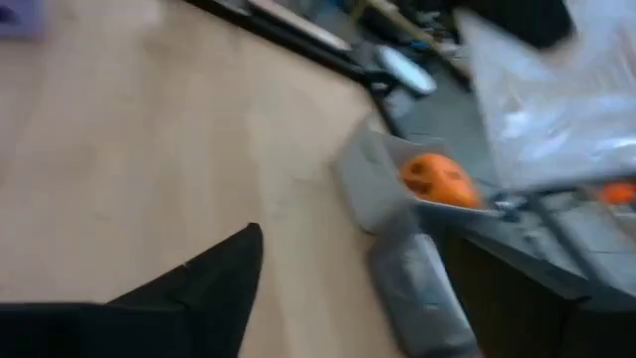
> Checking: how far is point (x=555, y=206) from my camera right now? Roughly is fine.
281 cm
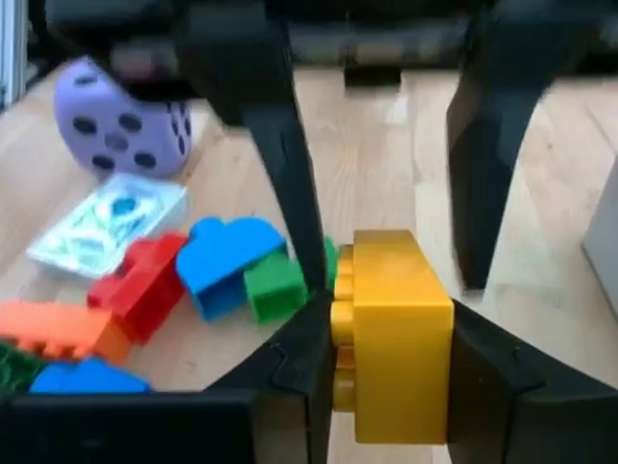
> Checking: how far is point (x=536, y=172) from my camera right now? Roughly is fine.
34 cm
